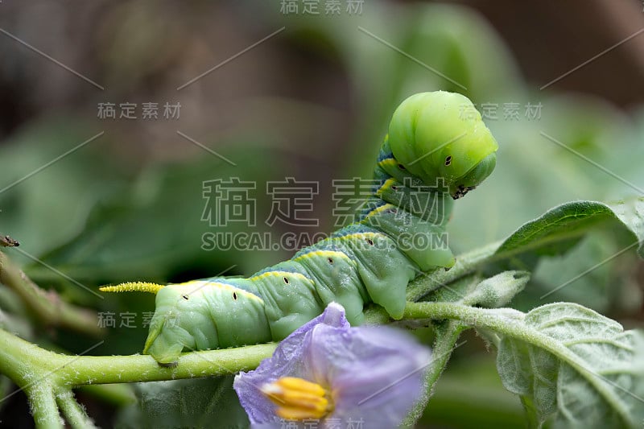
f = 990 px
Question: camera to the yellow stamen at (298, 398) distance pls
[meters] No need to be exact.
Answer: 0.16 meters

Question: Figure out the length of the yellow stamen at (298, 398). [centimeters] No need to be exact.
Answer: 1 centimeter

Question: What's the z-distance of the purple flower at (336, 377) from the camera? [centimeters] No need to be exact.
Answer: 16 centimeters

